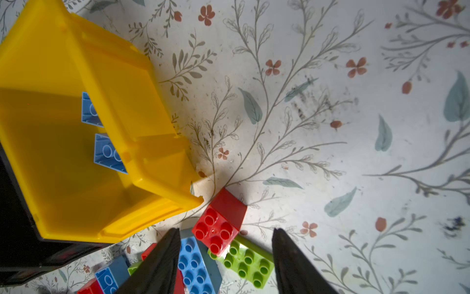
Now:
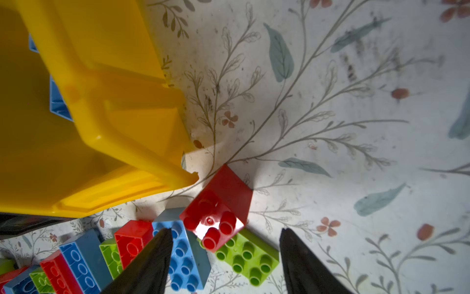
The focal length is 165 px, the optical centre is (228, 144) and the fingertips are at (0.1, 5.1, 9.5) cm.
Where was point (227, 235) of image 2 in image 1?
[227, 240]
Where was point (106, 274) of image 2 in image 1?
out of view
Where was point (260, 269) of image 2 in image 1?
[260, 272]
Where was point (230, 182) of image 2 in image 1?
[228, 201]
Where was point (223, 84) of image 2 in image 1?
[215, 129]
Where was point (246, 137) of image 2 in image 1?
[236, 165]
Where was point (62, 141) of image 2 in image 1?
[100, 184]
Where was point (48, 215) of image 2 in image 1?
[94, 241]
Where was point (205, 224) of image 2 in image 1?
[210, 234]
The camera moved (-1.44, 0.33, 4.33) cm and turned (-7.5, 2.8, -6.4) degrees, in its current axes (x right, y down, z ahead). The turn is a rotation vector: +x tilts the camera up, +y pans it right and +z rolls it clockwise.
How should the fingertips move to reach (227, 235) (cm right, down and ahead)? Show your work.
Match in image 1: (227, 240)
Lens distortion: small, but non-square pixels can throw off triangulation
Depth by eye ~ 9.6 cm
Right of the camera ~ 0.0 cm
Down from the camera ~ 5.0 cm
Offset = (right, down, depth) - fingertips = (0.0, 5.0, 9.6) - (0.1, 5.1, 9.5) = (-0.1, -0.1, 0.1) cm
Between the fingers? yes
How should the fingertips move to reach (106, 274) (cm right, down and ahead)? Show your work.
Match in image 1: out of view, so can't triangulate
Depth by eye ~ 18.4 cm
Right of the camera ~ -13.6 cm
Down from the camera ~ 13.6 cm
Offset = (right, down, depth) - fingertips = (-13.6, 13.6, 18.4) - (0.1, 5.1, 9.5) = (-13.7, 8.5, 8.9) cm
Between the fingers? no
